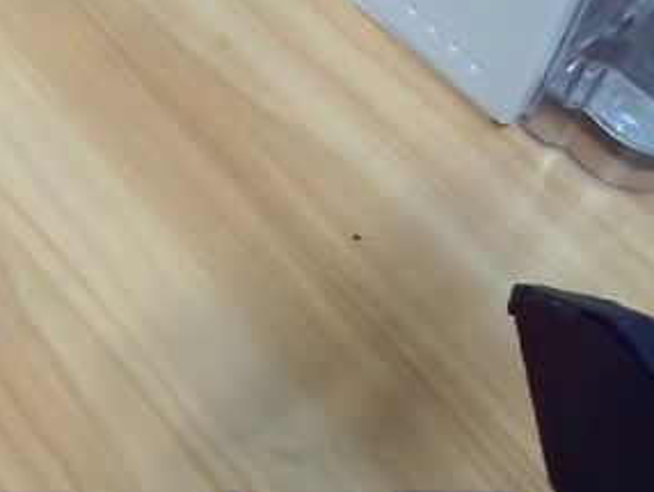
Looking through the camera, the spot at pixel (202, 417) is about 24.9 cm away.
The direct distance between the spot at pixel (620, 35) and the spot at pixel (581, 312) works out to 16.0 cm.
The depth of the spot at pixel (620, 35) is 23.6 cm.
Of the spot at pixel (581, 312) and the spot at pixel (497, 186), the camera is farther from the spot at pixel (497, 186).
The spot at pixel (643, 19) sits 22.7 cm from the camera.
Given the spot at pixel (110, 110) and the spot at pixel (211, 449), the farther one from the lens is the spot at pixel (110, 110).
